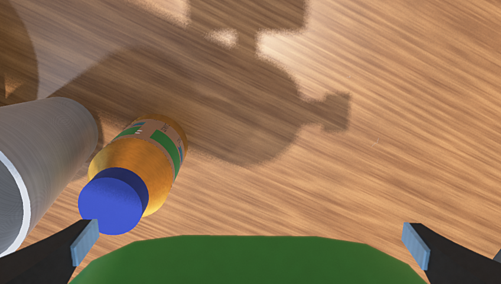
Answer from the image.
- What distance is the cup seen at (39,160) from the robot's fingertips? Give it in centimeters.
- approximately 12.2 cm
- What distance is the bottle seen at (133,174) from the robot's fingertips? Give it in centimeters.
- approximately 9.5 cm
- What distance is the spot at (283,4) from the robot's fingertips? Give it in centimeters.
- approximately 17.5 cm
- What distance is the spot at (99,213) from the robot's fingertips? Give it in centimeters.
- approximately 10.0 cm
- What distance is the spot at (189,209) from the robot's fingertips? Give it in centimeters.
- approximately 18.3 cm
